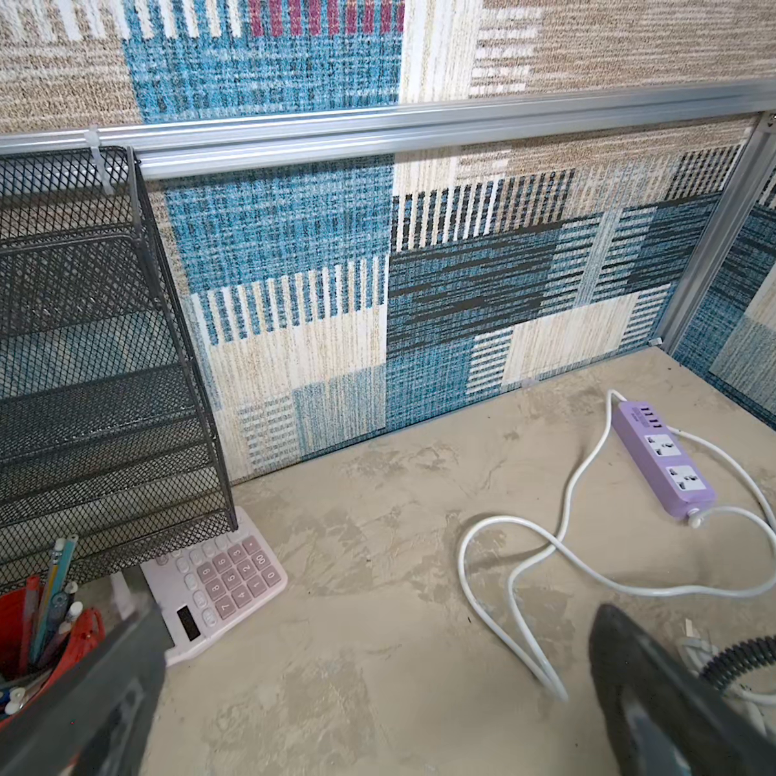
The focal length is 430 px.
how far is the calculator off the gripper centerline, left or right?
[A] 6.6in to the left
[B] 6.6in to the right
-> [A]
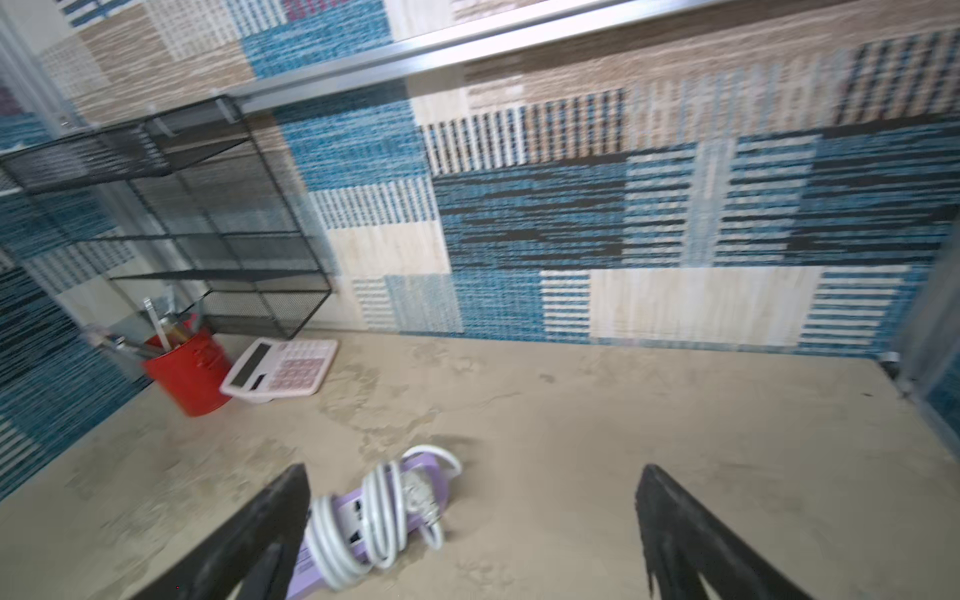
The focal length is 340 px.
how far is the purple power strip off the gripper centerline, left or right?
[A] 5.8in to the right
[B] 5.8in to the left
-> [B]
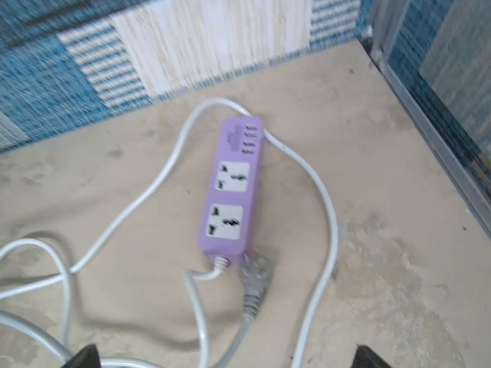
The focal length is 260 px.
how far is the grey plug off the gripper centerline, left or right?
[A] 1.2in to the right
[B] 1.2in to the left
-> [A]
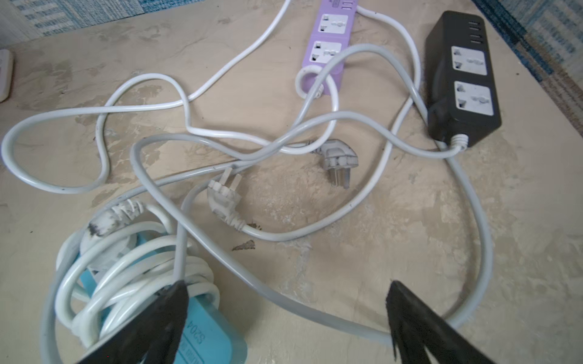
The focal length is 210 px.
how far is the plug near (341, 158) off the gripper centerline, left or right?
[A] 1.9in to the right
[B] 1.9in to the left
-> [A]
